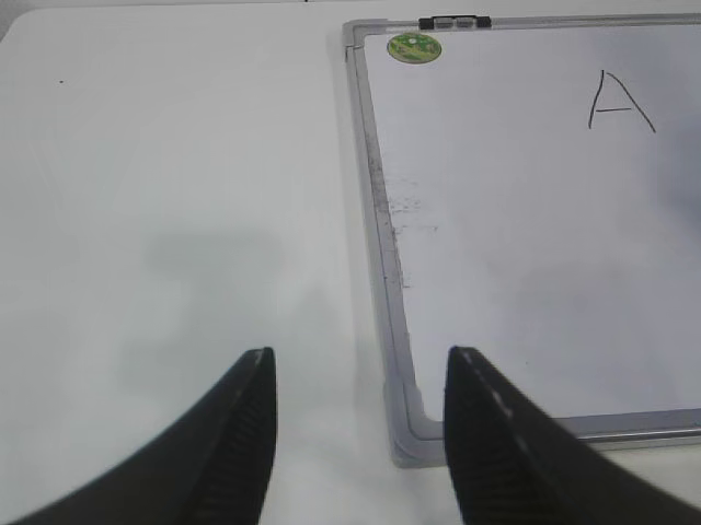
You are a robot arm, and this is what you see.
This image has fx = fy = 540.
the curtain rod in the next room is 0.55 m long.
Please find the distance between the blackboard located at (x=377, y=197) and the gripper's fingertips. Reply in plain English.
29.7 cm, roughly.

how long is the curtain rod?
the curtain rod is 0.55 m long.

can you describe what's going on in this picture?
a whiteboard with a grey frame is lying on a pale surface, with a letter a drawn near its top right and a green oval at its top left corner. two dark gripper fingers reach in from the bottom, and the surface to the left of the board is mostly empty.

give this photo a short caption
a robot gripper over a framed whiteboard with a handwritten letter a.

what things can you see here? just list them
whiteboard, green oval, small black piece on the frame, gripper fingers, pale surface

